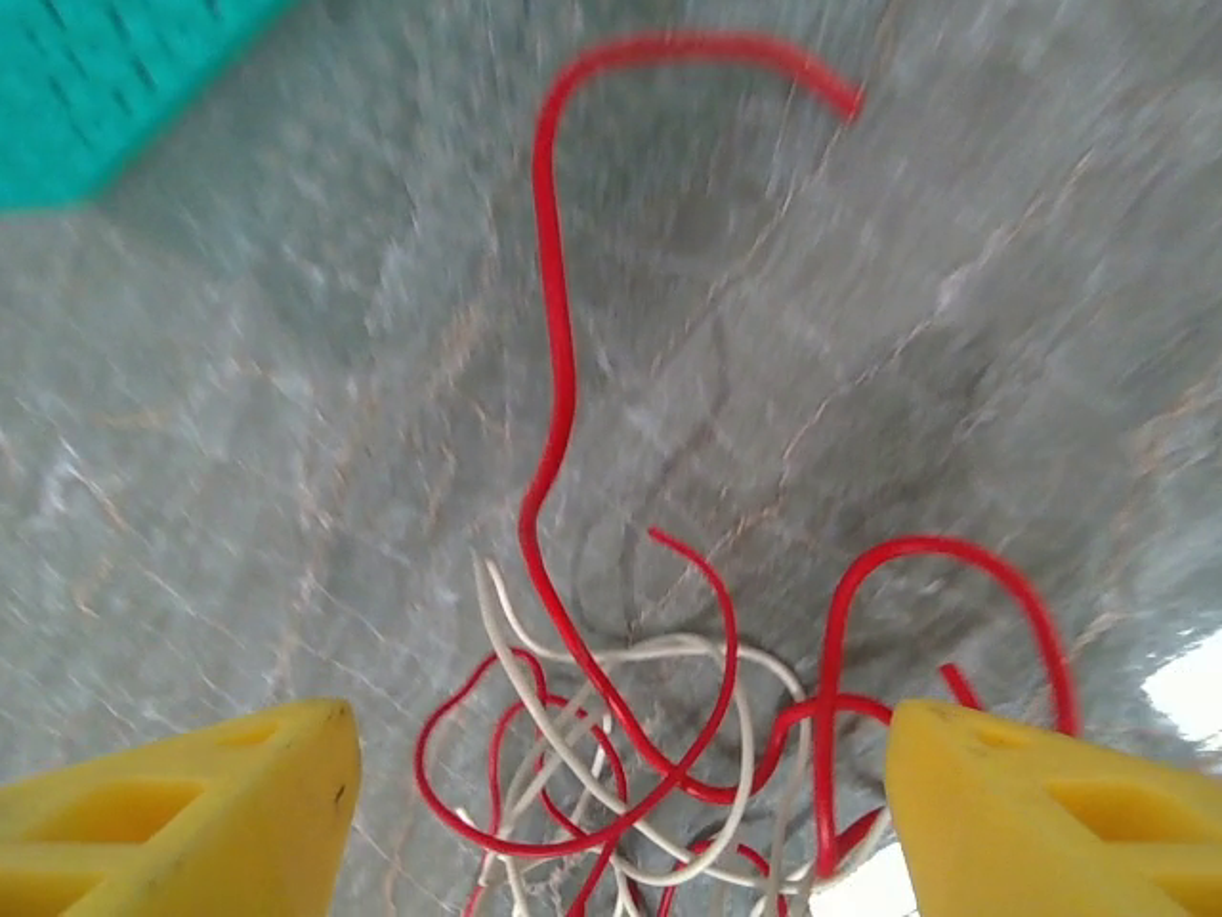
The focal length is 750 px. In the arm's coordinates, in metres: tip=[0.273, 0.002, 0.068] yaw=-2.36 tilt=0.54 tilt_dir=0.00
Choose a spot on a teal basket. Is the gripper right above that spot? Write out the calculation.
Teal basket: at (96, 71)
Spot straight below the gripper: (732, 614)
Error right in the image ≈ -0.121 m
Error up in the image ≈ 0.106 m
Image right, in the arm's axes = (cos(yaw), sin(yaw)) = (cos(-2.36), sin(-2.36)) = (-0.710, -0.704)
Image up, in the arm's axes = (-sin(yaw), cos(yaw)) = (0.704, -0.710)
Move = error right · image right + error up · image up = -0.121 · (-0.710, -0.704) + 0.106 · (0.704, -0.710) = (0.161, 0.010) m
Target = tip + move = (0.273, 0.002) + (0.161, 0.010) = (0.434, 0.012) m
Length of the move = √(0.161² + 0.010²) = 0.161 m
Lined up (within 0.02 m)? 0.161 ≥ 0.02, so no
